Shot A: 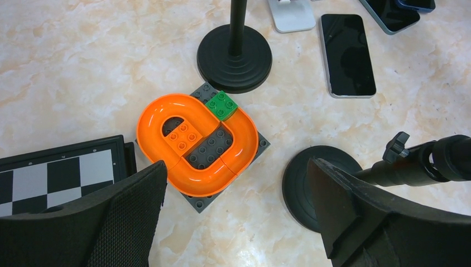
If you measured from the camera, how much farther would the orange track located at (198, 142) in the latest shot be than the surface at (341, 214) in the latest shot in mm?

197

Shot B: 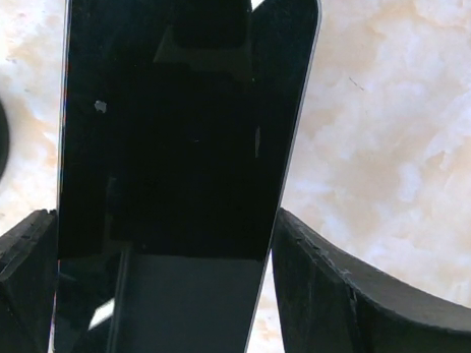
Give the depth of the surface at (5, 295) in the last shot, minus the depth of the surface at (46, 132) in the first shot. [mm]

-236

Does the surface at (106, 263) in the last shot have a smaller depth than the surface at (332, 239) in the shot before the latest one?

No

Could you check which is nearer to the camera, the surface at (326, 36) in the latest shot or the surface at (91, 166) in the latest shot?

surface at (91, 166) in the latest shot

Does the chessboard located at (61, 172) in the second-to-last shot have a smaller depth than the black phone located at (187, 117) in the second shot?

No

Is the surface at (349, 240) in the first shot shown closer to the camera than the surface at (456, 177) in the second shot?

Yes

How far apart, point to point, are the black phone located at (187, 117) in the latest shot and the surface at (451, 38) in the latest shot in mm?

248

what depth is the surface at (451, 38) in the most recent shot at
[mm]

306

